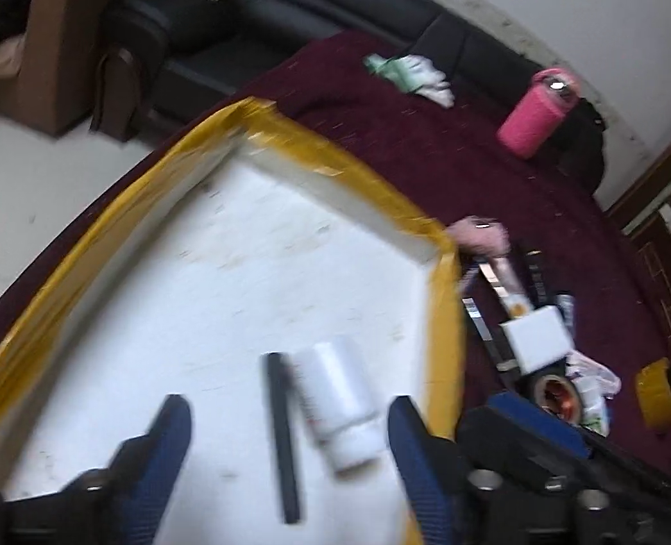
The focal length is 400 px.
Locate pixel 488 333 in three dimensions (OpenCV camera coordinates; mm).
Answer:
(124, 47, 299)

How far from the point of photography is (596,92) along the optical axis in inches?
57.04

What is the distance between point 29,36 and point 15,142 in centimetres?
42.0

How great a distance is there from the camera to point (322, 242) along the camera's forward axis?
0.890 ft

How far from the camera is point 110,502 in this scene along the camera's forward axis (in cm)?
6.0

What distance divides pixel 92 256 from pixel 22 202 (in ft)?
3.95

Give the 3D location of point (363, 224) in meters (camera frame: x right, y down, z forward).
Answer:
(0.021, -0.036, 0.299)

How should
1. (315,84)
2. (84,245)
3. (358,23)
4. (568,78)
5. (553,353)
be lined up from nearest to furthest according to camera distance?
(84,245)
(553,353)
(315,84)
(568,78)
(358,23)

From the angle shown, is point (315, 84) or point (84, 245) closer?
point (84, 245)

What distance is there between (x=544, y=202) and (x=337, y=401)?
0.58 m

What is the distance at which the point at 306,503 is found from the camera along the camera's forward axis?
160 mm

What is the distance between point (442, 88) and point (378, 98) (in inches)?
8.59

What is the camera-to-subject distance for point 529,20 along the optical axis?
1.35 m

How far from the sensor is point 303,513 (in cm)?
15.6

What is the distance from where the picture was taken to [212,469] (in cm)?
14.9

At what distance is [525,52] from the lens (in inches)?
56.68

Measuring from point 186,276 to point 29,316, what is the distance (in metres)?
0.10

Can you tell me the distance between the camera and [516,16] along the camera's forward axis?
1.35 metres

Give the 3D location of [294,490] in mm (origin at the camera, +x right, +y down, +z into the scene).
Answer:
(-16, 97, 156)

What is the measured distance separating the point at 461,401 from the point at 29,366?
0.833 ft

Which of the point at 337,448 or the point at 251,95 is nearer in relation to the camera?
the point at 337,448

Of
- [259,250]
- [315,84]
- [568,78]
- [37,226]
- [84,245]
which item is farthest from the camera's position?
[37,226]

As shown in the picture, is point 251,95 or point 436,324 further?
point 251,95
